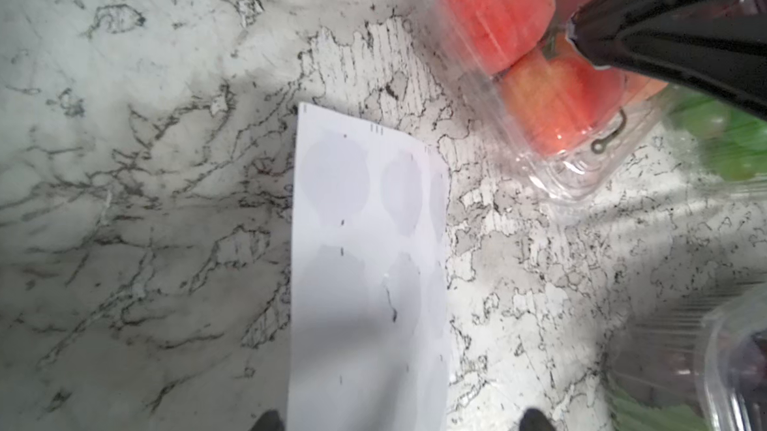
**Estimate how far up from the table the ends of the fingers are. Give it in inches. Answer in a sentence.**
I'd estimate 1.9 inches.

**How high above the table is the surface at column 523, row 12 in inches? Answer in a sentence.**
Its height is 1.4 inches.

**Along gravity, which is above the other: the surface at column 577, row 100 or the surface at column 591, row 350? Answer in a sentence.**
The surface at column 577, row 100 is higher.

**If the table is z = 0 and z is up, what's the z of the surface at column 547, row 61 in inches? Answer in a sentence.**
Its height is 1.5 inches.

